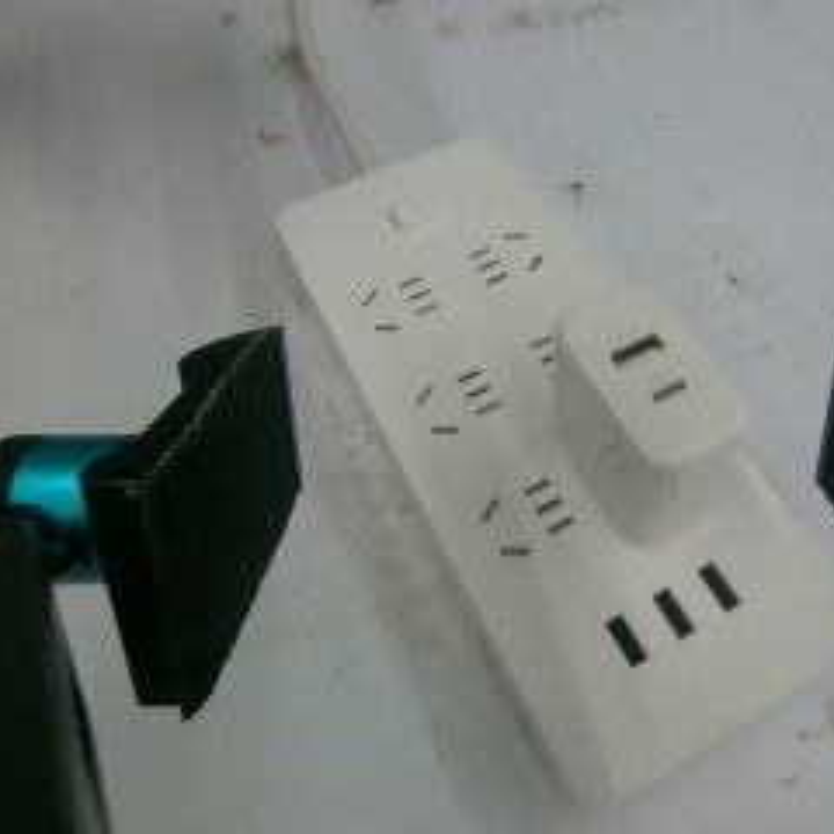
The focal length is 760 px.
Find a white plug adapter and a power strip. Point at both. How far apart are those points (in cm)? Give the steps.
White plug adapter: pixel (651, 411), depth ≈ 16.4 cm
Power strip: pixel (665, 613), depth ≈ 19.0 cm
Gap in the image plane ≈ 5.1 cm
Depth gap = 19.0 - 16.4 = 2.6 cm
Straight-line distance = √(gap in the image plane² + depth gap²) = √(5.1² + 2.6²) = 5.7 cm
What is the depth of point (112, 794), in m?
0.20
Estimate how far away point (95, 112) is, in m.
0.35
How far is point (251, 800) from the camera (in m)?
0.20
